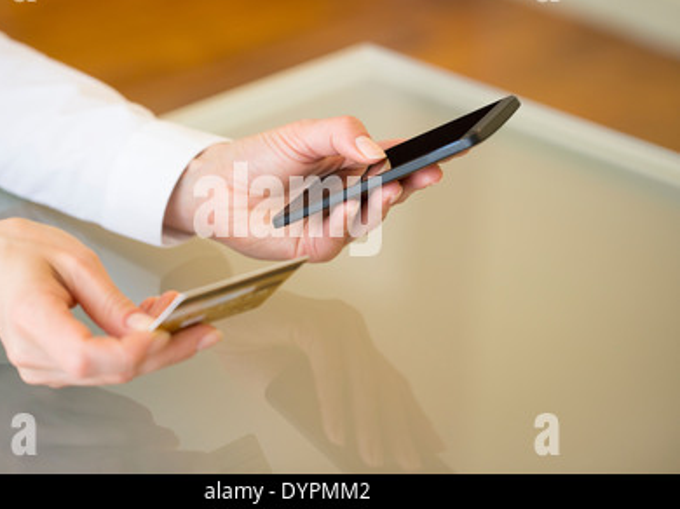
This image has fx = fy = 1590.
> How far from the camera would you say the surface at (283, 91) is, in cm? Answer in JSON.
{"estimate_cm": 105.3}
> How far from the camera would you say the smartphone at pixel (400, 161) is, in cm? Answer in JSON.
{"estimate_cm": 79.0}
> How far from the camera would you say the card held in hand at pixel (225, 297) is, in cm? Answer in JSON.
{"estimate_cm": 72.1}
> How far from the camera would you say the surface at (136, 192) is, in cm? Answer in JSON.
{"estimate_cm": 89.6}
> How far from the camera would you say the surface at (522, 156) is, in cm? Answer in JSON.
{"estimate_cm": 98.0}
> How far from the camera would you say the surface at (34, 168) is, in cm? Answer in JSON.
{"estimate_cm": 91.3}
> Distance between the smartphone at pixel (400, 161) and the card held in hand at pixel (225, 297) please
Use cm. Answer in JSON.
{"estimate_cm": 12.6}
